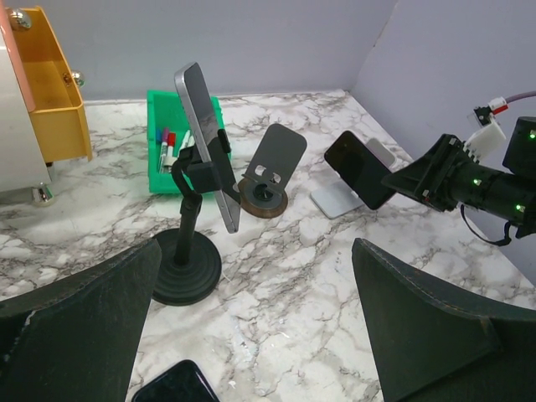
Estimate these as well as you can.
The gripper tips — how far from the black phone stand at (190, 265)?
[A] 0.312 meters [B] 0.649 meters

A

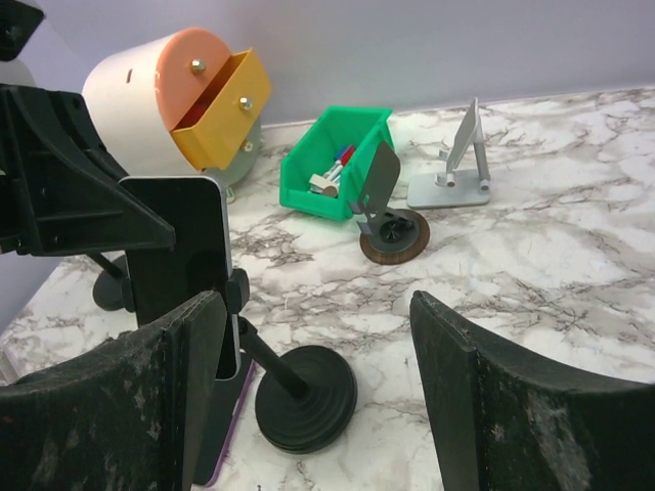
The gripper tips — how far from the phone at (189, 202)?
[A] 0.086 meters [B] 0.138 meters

B

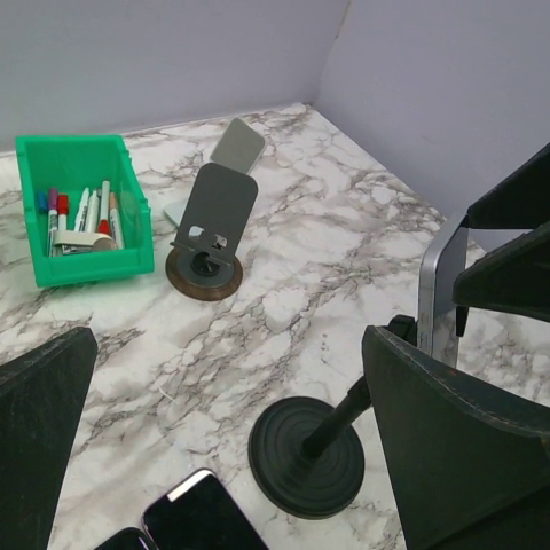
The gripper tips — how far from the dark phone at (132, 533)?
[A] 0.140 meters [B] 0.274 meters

B

